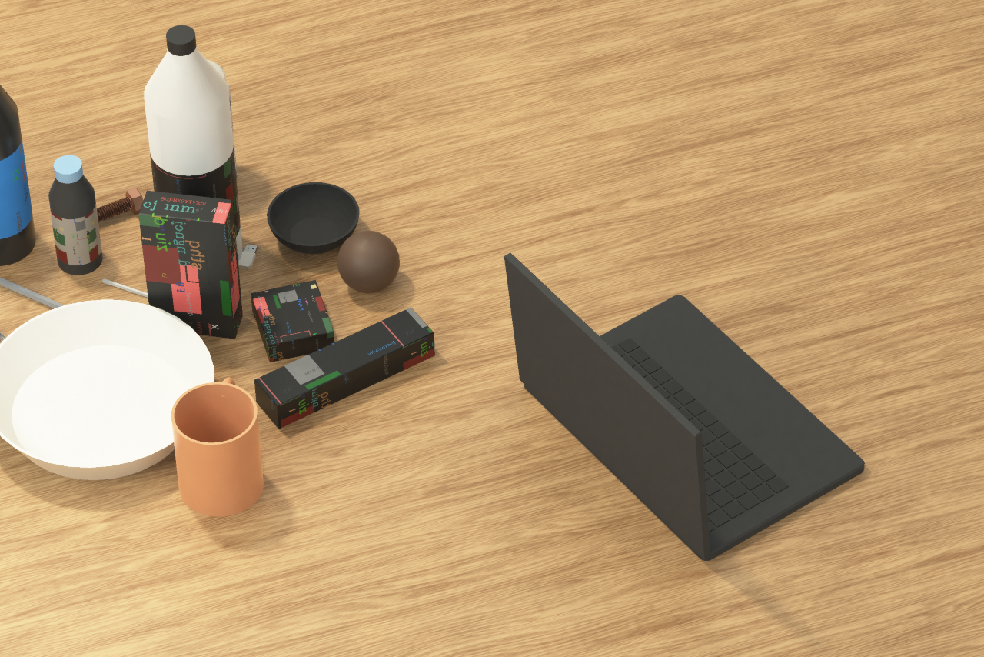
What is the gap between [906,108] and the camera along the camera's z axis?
13.949 feet

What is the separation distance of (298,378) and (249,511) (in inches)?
6.44

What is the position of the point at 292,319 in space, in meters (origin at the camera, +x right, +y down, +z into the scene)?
(-0.210, -0.009, 3.994)

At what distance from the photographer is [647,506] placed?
150.86 inches

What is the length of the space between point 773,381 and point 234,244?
1.897 ft

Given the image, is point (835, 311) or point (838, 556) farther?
point (835, 311)

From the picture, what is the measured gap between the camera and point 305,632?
372.7cm

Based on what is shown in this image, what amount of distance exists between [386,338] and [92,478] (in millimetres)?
342

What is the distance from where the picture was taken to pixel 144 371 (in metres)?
3.976

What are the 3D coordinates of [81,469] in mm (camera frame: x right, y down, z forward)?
(-415, 143, 3836)

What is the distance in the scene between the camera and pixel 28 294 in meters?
4.055

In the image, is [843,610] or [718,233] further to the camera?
[718,233]

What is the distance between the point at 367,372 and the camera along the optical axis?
3.944m

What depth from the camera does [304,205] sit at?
4137 mm

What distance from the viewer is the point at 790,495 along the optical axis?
12.560 ft

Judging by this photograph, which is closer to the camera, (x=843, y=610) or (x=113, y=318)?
(x=843, y=610)

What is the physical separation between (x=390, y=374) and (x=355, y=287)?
118 millimetres
